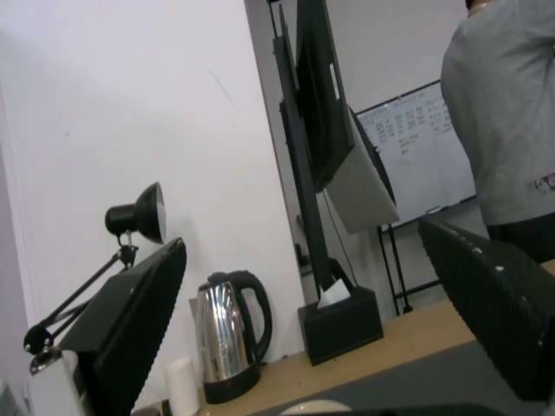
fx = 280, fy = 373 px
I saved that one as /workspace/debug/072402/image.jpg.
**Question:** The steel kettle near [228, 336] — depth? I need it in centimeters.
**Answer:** Roughly 69.6 cm.

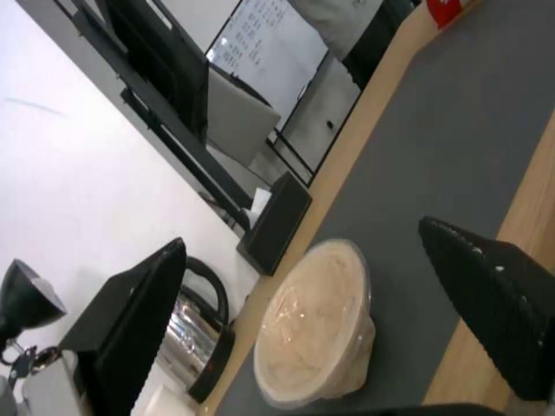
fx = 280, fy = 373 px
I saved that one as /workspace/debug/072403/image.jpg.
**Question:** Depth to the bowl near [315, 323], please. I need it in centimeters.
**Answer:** Roughly 33.7 cm.

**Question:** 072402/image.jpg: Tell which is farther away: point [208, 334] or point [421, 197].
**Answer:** Point [421, 197].

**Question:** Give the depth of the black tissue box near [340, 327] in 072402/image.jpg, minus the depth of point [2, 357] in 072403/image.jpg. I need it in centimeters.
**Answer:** 22.9 cm.

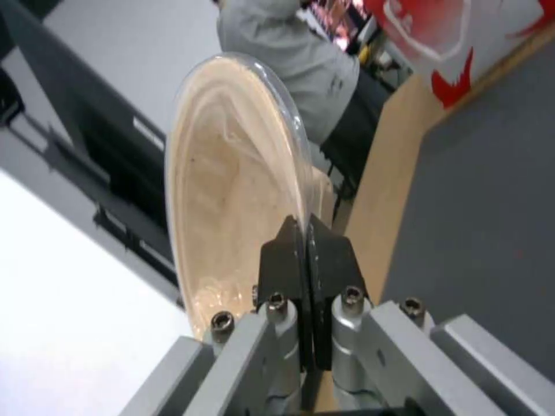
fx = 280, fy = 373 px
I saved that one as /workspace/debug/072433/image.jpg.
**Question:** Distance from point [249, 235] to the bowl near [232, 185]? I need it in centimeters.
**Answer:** Roughly 2.8 cm.

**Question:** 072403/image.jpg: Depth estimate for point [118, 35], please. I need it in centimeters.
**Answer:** Roughly 89.2 cm.

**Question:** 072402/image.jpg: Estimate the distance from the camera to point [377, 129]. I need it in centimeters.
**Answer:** Roughly 269.6 cm.

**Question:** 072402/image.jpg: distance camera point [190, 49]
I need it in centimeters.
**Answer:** Roughly 88.4 cm.

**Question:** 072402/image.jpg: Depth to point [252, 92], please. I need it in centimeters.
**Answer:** Roughly 86.8 cm.

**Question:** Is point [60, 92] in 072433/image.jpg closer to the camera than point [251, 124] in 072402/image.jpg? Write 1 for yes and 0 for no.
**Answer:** 1

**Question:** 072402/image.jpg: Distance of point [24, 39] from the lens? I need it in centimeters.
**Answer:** Roughly 89.7 cm.

